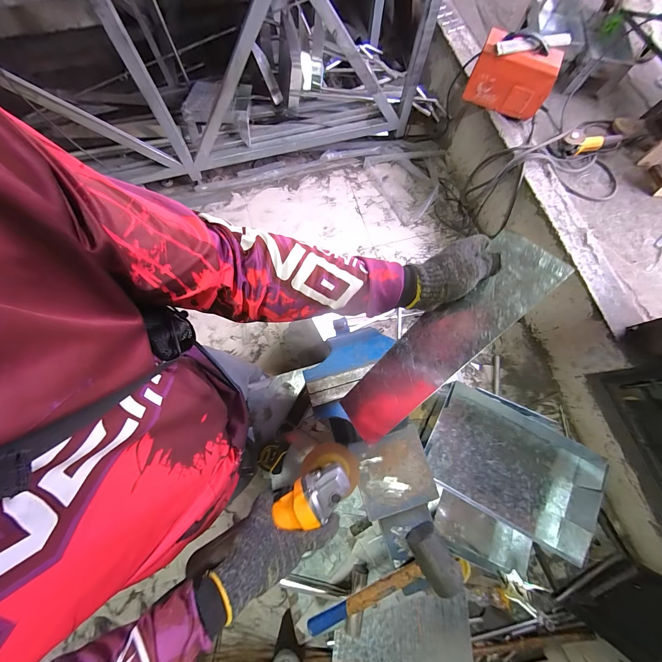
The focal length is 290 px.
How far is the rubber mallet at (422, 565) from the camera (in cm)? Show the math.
Opposite edges: (312, 637), (435, 528)
True size ~ 31.9 cm
Size in pixels = sqrt((435 - 312)**2 + (637 - 528)**2) = 164 px
Distance = focal length * true size / size in pixels = 290 * 31.9 / 164 = 56.4 cm
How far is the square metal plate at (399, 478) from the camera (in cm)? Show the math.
Opposite edges: (388, 433), (413, 508)
True size ~ 16.2 cm
Size in pixels = sqrt((413 - 388)**2 + (508 - 433)**2) = 79 px
Distance = focal length * true size / size in pixels = 290 * 16.2 / 79 = 59.5 cm
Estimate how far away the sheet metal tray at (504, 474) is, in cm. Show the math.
Opposite edges: (435, 420), (599, 513)
True size ~ 45.3 cm
Size in pixels = sqrt((599 - 435)**2 + (513 - 420)**2) = 189 px
Distance = focal length * true size / size in pixels = 290 * 45.3 / 189 = 69.5 cm
